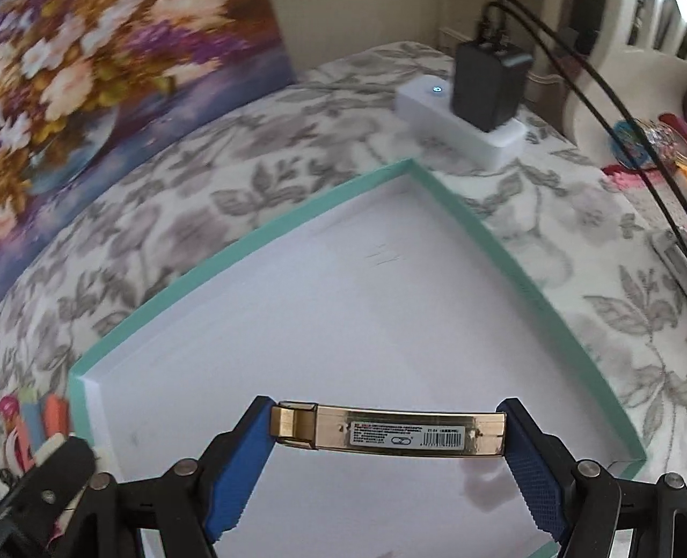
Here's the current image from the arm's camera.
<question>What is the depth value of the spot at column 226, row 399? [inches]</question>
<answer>7in</answer>
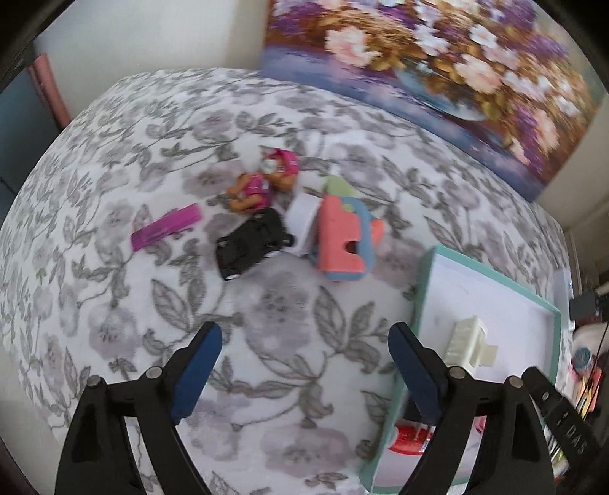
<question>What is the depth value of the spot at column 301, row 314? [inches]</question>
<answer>8in</answer>
